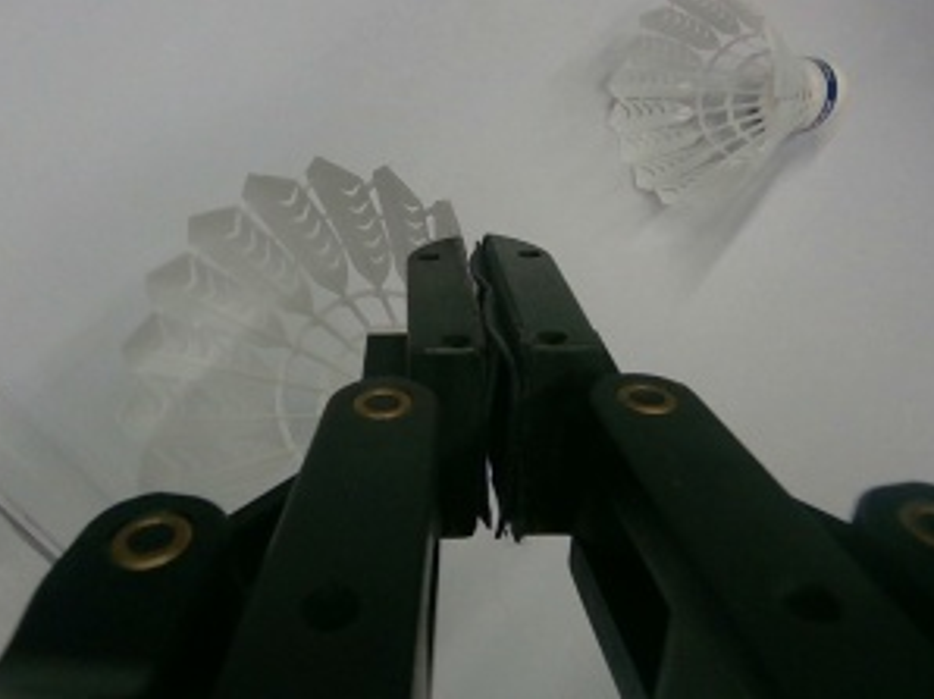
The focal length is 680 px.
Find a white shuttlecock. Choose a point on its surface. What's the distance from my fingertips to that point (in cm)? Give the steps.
Where the fingertips would meet: pixel (456, 293), depth ~ 10.8 cm
White shuttlecock: pixel (719, 95), depth ~ 24.2 cm
Forward = object depth - fingertip depth = 24.2 - 10.8 = 13.4 cm
Right of the fingertips ~ 10.0 cm
Down from the fingertips ~ -7.7 cm
Distance = sqrt(forward**2 + right**2 + down**2) = sqrt(13.4**2 + 10.0**2 + (-7.7)**2) = 18.4 cm
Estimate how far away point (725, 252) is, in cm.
23.7
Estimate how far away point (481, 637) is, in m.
0.19
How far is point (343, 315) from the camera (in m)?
0.20
